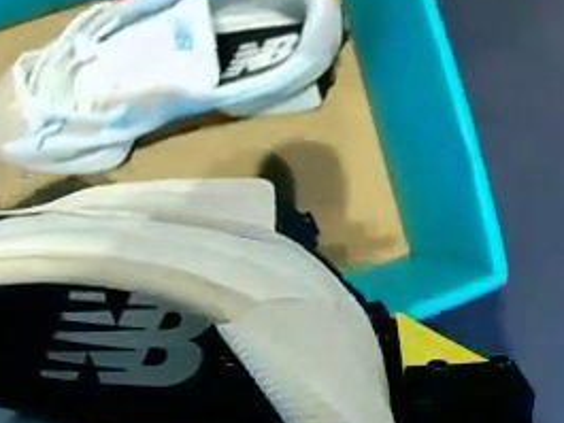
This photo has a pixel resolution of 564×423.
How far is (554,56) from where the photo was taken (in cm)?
39.6

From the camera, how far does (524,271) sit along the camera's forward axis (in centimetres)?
39.0

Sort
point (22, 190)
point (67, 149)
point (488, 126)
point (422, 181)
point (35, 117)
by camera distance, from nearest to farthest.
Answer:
point (35, 117), point (67, 149), point (422, 181), point (22, 190), point (488, 126)

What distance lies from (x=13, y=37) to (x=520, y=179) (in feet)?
1.643

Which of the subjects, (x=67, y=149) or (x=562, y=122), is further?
(x=562, y=122)

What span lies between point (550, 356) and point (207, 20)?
44.6 cm

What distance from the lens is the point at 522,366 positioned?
39.1cm

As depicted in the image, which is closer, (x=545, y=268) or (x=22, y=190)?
(x=22, y=190)

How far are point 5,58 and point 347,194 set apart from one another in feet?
1.098

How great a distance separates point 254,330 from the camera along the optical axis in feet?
0.238

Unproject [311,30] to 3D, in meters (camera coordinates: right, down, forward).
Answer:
(0.015, -0.106, 0.249)

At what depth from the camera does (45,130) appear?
27.0cm

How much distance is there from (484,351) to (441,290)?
192 millimetres

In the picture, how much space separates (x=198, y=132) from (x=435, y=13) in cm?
20.5

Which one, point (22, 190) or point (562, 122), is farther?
point (562, 122)

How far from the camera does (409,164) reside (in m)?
0.327

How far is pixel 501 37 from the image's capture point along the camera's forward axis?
0.389m

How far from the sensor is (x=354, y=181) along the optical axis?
0.369 metres

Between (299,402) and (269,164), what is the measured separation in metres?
0.302

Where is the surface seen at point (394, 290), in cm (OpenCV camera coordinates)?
(7.0, 5.1, 27.8)

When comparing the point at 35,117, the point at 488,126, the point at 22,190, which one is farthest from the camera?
the point at 488,126

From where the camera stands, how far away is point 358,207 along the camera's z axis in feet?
1.213

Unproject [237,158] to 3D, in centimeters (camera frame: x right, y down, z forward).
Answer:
(-3.6, -4.2, 36.0)
